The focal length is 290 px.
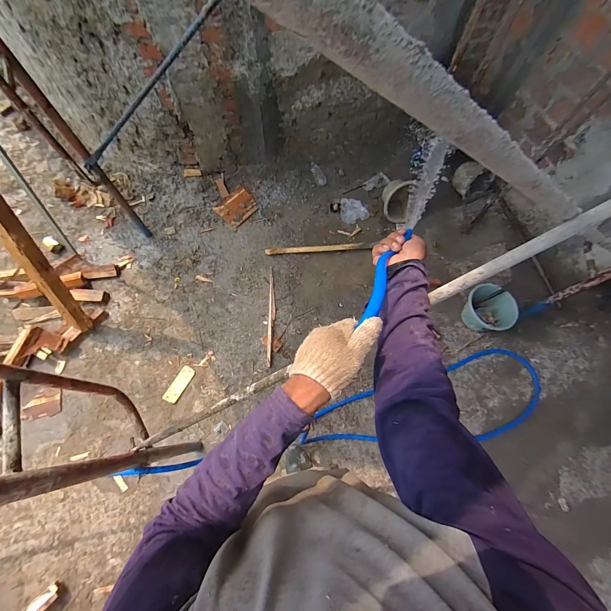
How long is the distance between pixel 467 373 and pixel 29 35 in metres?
2.710

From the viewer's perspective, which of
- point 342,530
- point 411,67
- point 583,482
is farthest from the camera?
point 583,482

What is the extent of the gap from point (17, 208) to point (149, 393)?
61.19 inches

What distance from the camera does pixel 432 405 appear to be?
1.176ft

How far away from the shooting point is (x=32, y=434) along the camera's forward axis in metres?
1.367

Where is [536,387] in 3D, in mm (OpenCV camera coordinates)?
(1161, 411, 1455)

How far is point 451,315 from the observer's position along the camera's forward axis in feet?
5.197

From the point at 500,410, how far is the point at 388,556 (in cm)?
150.3

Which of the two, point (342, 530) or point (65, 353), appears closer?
point (342, 530)

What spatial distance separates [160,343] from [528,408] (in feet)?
6.186

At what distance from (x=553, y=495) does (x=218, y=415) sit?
1553mm

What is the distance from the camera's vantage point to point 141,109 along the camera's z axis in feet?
5.093

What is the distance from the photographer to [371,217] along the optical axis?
1.851m

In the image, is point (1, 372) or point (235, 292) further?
point (235, 292)

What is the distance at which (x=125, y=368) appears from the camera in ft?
4.693

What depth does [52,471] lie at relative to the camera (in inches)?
20.33

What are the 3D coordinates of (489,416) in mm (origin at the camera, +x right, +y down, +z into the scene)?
(912, 546, 1429)

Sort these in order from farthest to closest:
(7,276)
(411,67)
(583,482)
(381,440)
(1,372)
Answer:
(7,276) > (583,482) > (1,372) > (381,440) > (411,67)

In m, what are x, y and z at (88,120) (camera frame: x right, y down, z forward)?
(-1.290, -1.099, 1.718)

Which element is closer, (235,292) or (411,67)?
(411,67)

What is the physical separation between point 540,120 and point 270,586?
7.666 feet

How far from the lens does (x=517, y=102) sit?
174.5 centimetres

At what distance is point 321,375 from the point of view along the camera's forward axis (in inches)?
13.37
